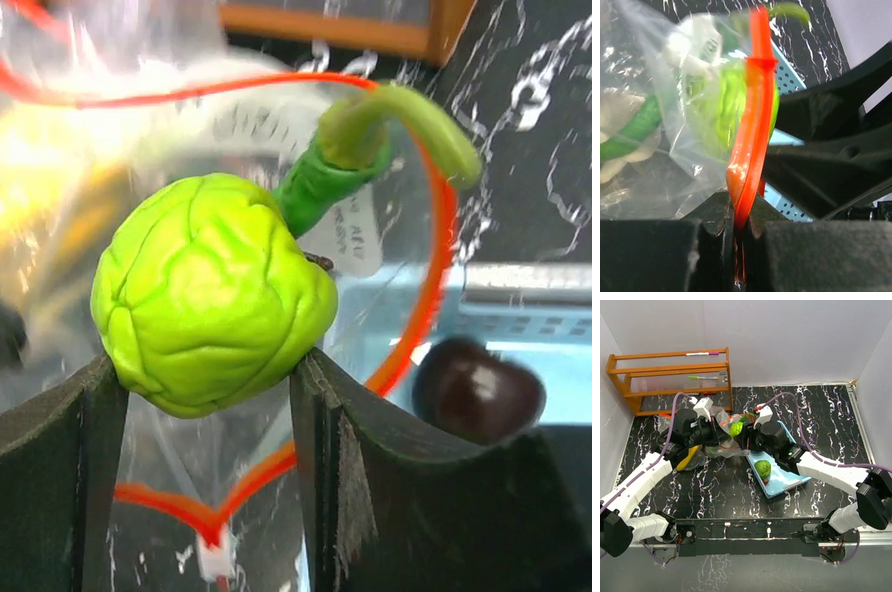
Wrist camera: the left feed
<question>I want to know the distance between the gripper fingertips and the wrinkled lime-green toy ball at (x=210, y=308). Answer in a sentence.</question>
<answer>The wrinkled lime-green toy ball at (x=210, y=308) lies roughly 41 millimetres from the fingertips.</answer>
